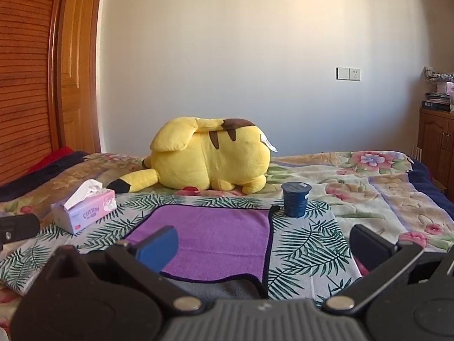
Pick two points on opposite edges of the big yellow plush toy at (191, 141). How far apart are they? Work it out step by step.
True span ~ 21.5 cm
Edges: (191, 186), (192, 117)
Apparent span = sqrt((192 - 191)**2 + (186 - 117)**2) = 69 px
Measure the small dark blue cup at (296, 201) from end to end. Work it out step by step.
True span ~ 8.0 cm
Edges: (296, 182), (296, 217)
Apparent span = 217 - 182 = 35 px
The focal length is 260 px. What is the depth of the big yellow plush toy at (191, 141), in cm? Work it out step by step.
Depth = focal length * true span / apparent span = 260 * 21.5 / 69 = 81.0 cm
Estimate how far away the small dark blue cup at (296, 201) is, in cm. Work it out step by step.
Depth = focal length * true span / apparent span = 260 * 8.0 / 35 = 59.4 cm
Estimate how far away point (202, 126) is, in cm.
78.0
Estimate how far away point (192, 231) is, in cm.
49.6
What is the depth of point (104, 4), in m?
1.526
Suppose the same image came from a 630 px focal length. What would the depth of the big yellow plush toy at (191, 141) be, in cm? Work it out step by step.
Depth = focal length * true span / apparent span = 630 * 21.5 / 69 = 196.3 cm
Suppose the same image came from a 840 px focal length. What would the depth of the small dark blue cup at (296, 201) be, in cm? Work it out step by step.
Depth = focal length * true span / apparent span = 840 * 8.0 / 35 = 192.0 cm
